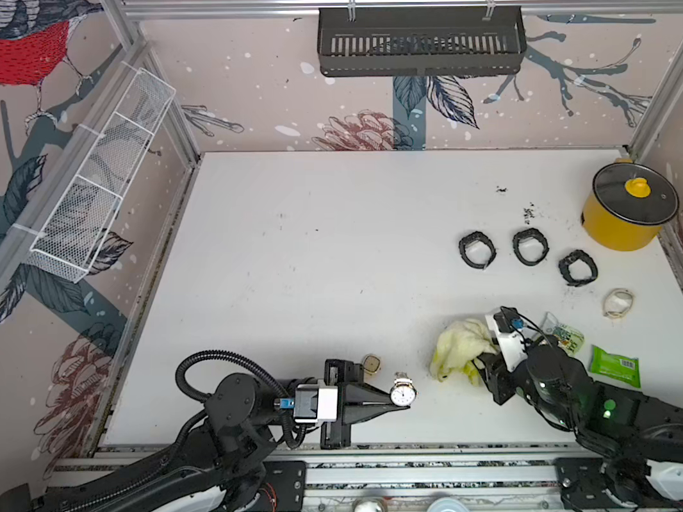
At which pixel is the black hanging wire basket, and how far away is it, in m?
(383, 42), 1.083 m
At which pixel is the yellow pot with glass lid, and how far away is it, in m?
(626, 204), 0.985 m
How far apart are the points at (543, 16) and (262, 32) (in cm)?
61.1
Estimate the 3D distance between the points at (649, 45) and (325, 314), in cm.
91.9
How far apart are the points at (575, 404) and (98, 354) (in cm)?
85.3
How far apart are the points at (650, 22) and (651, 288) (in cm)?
57.2
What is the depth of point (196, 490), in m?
0.561
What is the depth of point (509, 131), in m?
1.231
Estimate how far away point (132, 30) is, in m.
0.965
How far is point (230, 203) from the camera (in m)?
1.166
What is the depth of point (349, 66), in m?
0.931
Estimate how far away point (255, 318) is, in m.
0.963
